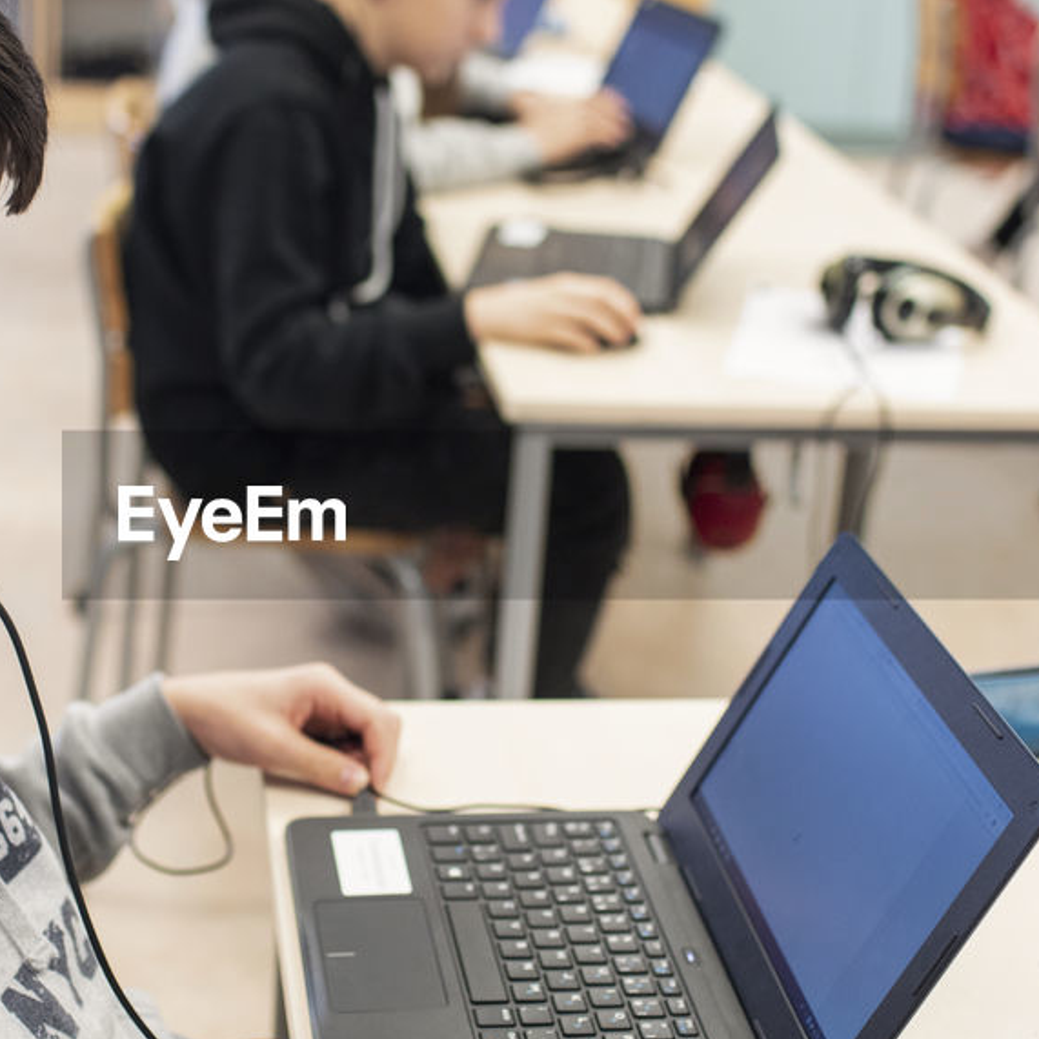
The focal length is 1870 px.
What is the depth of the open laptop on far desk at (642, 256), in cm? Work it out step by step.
Edges: (467, 280), (779, 151)
True size ≈ 38.0 cm
Apparent size = sqrt((779 - 467)^2 + (280 - 151)^2) = 338 px
Distance = focal length * true size / apparent size = 1870 * 38.0 / 338 = 210.2 cm
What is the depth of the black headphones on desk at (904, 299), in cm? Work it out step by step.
Edges: (819, 289), (990, 315)
True size ≈ 17.7 cm
Apparent size = sqrt((990 - 819)^2 + (315 - 289)^2) = 173 px
Distance = focal length * true size / apparent size = 1870 * 17.7 / 173 = 191.3 cm
